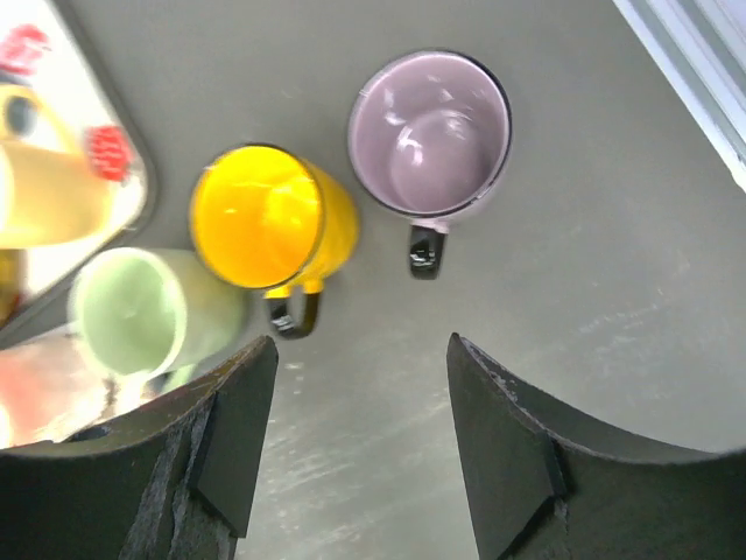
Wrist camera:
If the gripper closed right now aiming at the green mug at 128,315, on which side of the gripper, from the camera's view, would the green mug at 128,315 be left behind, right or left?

Left.

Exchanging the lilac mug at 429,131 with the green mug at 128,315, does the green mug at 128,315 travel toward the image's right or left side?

Right.

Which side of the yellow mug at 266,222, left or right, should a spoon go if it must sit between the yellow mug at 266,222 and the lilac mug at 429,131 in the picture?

Right.

